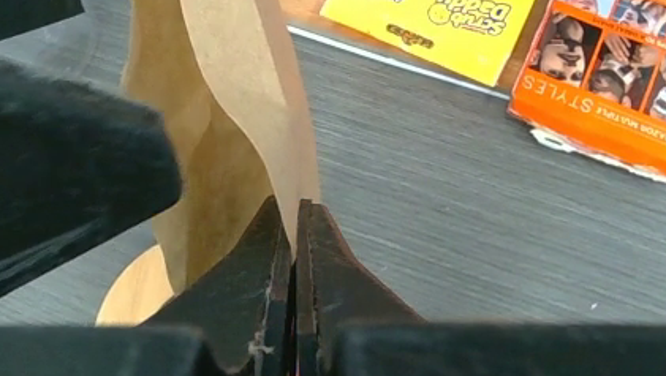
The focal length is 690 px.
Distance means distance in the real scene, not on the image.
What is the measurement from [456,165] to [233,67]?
29.1 cm

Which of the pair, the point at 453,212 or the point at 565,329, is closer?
the point at 565,329

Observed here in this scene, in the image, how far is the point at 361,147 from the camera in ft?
1.332

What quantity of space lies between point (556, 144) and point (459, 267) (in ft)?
0.284

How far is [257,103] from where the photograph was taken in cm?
12.5

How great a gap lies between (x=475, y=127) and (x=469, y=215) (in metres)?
0.054

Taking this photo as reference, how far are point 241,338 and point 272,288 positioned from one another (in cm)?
1.9

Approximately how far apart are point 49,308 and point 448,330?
0.397 m

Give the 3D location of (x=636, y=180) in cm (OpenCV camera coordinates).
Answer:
(17.2, -0.5, 39.3)

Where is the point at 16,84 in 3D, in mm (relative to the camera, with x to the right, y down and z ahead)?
(-38, -13, 81)

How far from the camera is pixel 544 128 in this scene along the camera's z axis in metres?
0.377

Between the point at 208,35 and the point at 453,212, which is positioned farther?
the point at 453,212

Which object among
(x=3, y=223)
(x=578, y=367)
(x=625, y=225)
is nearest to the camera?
(x=578, y=367)

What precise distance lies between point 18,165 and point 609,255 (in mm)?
357

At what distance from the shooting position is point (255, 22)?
0.411 ft

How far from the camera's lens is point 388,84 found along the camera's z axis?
41.5cm

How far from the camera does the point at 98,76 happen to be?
0.425 meters

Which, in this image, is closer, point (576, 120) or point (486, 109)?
point (576, 120)

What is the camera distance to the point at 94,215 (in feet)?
0.311

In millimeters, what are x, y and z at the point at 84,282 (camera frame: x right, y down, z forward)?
(-143, 54, 393)

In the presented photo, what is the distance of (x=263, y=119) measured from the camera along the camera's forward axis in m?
0.124

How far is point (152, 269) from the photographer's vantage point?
0.369 metres

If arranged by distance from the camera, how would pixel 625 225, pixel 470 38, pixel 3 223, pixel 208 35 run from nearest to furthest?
pixel 3 223
pixel 208 35
pixel 470 38
pixel 625 225
